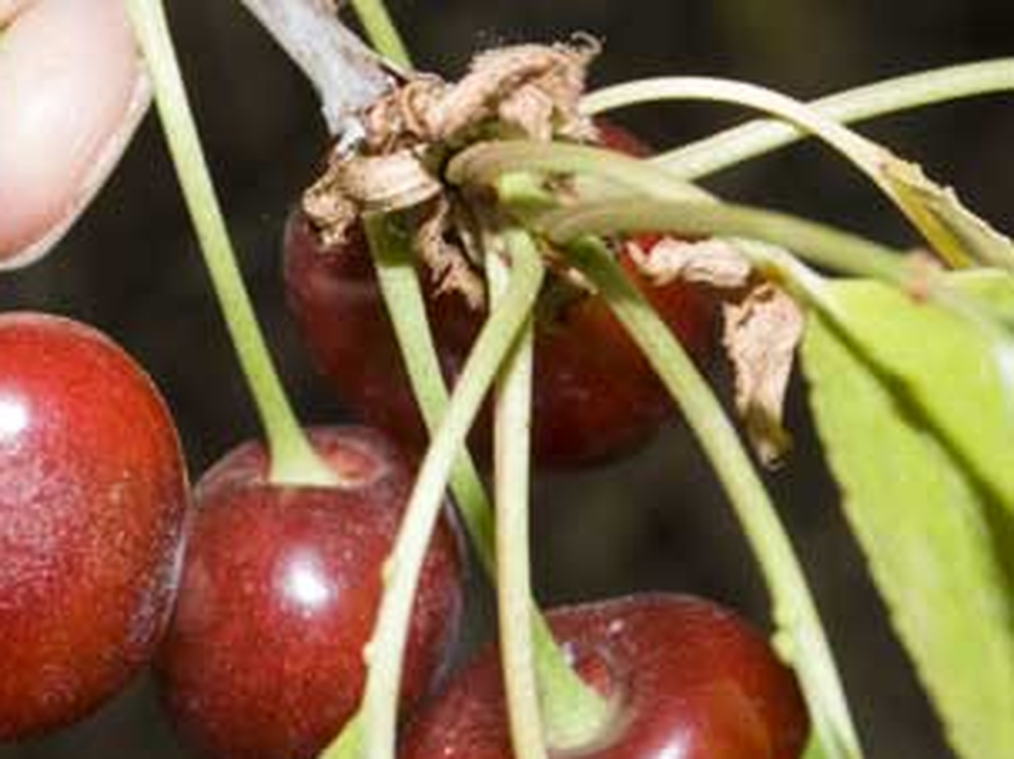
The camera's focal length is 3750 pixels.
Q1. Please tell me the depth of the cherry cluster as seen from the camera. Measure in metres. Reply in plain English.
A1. Relative to the camera, the cherry cluster sits at a depth of 0.214 meters.

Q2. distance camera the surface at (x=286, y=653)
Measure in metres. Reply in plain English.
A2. The camera's distance to the surface at (x=286, y=653) comes out to 0.214 meters.

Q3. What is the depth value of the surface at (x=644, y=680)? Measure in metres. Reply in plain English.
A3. The camera sees the surface at (x=644, y=680) at a depth of 0.206 meters.

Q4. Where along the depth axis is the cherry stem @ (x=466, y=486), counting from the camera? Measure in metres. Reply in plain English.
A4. The cherry stem @ (x=466, y=486) lies at roughly 0.208 meters from the camera.

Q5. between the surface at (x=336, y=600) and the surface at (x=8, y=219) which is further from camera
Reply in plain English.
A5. Of the surface at (x=336, y=600) and the surface at (x=8, y=219), the one farther from the camera is the surface at (x=8, y=219).

